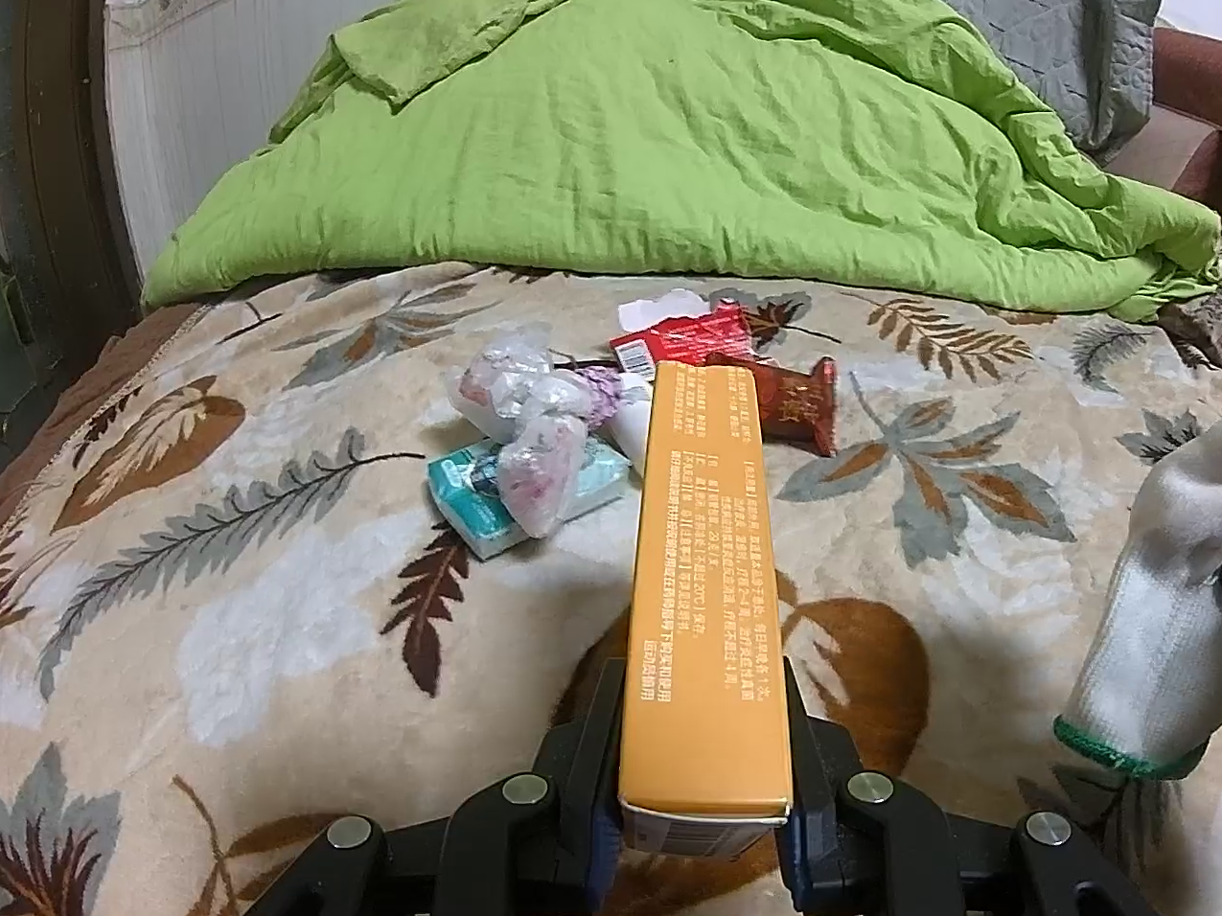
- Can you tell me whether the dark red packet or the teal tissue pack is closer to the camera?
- The teal tissue pack.
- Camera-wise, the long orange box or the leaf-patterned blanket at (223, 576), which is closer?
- The long orange box.
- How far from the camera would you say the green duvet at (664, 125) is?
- 48 cm.
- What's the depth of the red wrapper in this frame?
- 35 cm.
